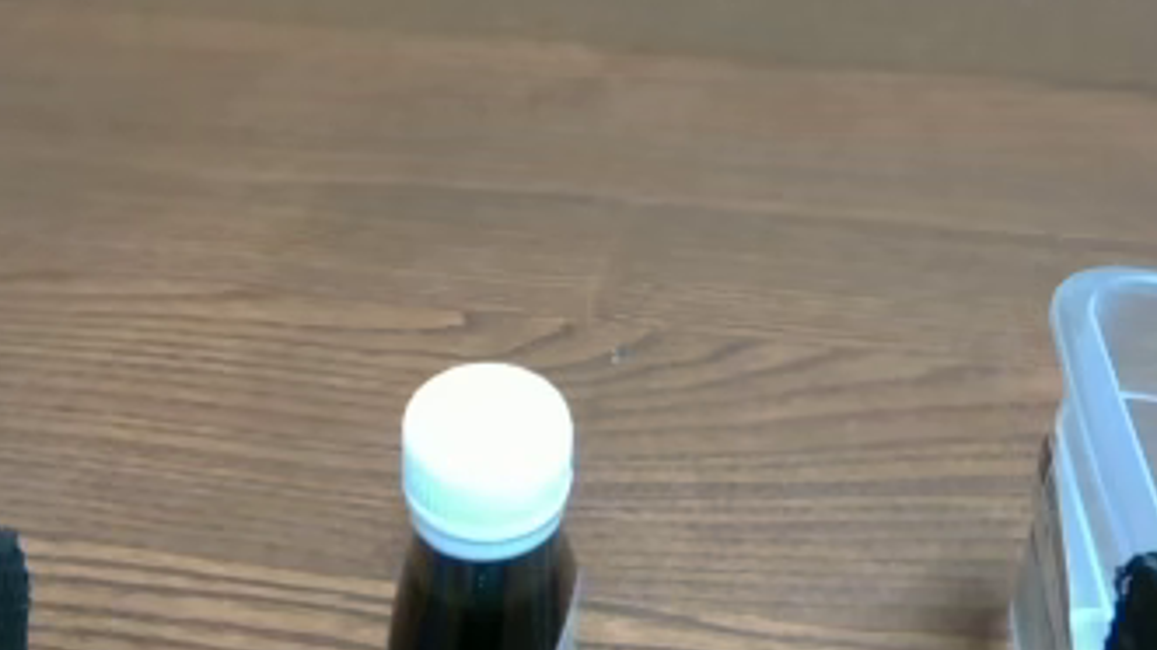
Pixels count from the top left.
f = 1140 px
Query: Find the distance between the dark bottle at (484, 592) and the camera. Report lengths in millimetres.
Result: 187 mm
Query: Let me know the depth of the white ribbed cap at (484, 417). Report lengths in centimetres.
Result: 19.5 cm
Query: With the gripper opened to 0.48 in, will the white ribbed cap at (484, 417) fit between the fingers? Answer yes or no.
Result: No
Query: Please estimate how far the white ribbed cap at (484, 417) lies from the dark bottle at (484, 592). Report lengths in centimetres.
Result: 2.8 cm
